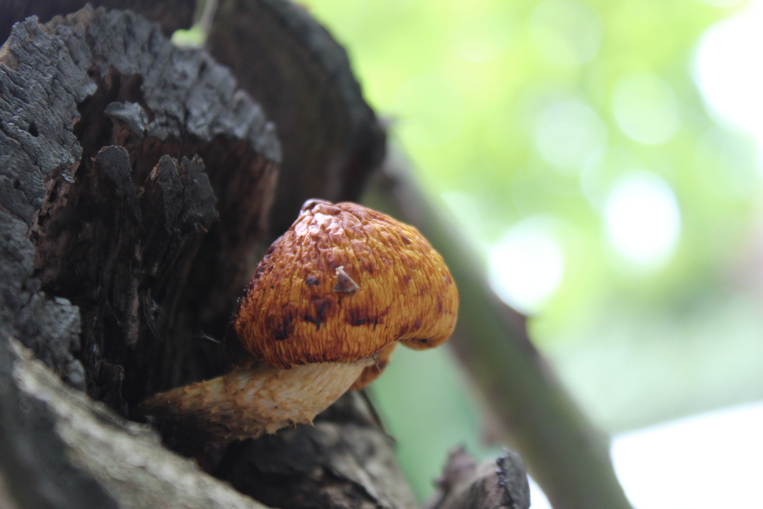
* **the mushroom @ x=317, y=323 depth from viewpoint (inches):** 5.1
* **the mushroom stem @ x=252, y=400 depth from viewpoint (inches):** 5.7
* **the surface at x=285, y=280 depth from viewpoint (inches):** 5.2
